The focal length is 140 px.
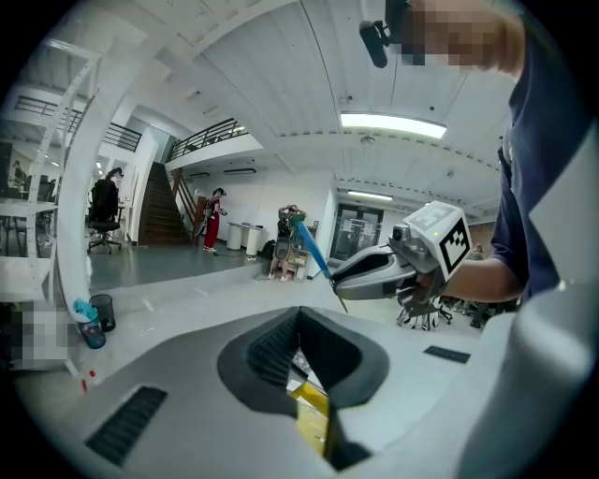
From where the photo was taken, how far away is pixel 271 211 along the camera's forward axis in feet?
9.13

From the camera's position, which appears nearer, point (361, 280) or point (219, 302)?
point (361, 280)

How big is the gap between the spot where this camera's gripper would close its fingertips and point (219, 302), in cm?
169.5

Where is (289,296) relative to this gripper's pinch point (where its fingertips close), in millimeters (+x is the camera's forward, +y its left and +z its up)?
(1821, 108, -732)

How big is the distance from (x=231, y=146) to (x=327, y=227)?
2.44 m

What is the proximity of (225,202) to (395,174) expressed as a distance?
11.746ft

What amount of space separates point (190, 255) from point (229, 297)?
3.207 feet

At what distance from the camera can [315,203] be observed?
2.56 metres

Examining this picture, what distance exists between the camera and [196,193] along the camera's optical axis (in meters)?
3.24

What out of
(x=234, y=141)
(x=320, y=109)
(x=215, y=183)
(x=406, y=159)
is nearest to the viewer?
(x=320, y=109)

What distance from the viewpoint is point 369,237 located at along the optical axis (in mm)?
3513

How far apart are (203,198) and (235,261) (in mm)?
1432

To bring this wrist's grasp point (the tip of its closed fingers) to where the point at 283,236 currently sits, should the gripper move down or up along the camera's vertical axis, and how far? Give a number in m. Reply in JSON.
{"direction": "up", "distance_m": 0.129}

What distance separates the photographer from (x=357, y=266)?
7.52 inches

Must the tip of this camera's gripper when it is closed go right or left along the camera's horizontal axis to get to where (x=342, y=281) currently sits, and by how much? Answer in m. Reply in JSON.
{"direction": "right", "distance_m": 0.049}

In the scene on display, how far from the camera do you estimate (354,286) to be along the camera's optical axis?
6.14 inches

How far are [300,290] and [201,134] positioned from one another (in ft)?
13.83

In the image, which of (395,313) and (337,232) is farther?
(337,232)

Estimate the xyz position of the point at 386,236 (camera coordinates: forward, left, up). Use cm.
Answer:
(336.3, -234.0, 11.9)

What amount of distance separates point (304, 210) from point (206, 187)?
8.866 ft

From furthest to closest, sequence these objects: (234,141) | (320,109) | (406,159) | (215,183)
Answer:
(215,183) > (234,141) > (406,159) > (320,109)

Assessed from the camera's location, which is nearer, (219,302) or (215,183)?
(219,302)

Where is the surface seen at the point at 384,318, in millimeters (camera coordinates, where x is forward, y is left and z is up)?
(1656, -1222, -1091)

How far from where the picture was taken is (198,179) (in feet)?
10.79

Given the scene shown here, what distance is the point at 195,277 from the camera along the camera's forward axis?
4.520 ft

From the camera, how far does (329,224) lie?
121.10 inches

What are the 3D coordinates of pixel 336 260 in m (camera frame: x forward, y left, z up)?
(3.757, -1.078, -0.540)
